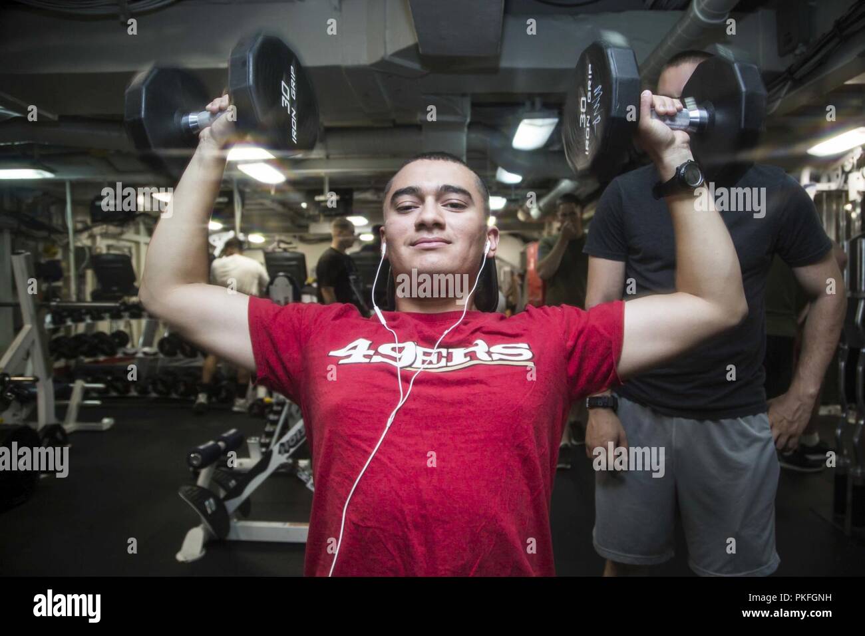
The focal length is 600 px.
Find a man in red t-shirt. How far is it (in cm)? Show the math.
Location: (464, 386)
Opposite edges: (153, 313), (741, 317)
Size in pixels = √((741 − 153)² + (317 − 313)²) = 588 px
True size ≈ 84.1 cm
Depth = focal length × true size ÷ size in pixels = 600 × 84.1 ÷ 588 = 85.8 cm
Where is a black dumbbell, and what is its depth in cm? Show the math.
Location: (619, 109)
Opposite edges: (565, 112), (764, 106)
Size in pixels = √((764 − 565)² + (112 − 106)²) = 199 px
True size ≈ 27.5 cm
Depth = focal length × true size ÷ size in pixels = 600 × 27.5 ÷ 199 = 82.9 cm
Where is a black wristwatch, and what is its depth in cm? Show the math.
Location: (680, 181)
Opposite edges: (653, 195), (700, 169)
Size in pixels = √((700 − 653)² + (195 − 169)²) = 54 px
True size ≈ 7.5 cm
Depth = focal length × true size ÷ size in pixels = 600 × 7.5 ÷ 54 = 83.3 cm
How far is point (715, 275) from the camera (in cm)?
85.3
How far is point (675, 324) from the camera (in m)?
0.88
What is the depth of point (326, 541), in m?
0.82
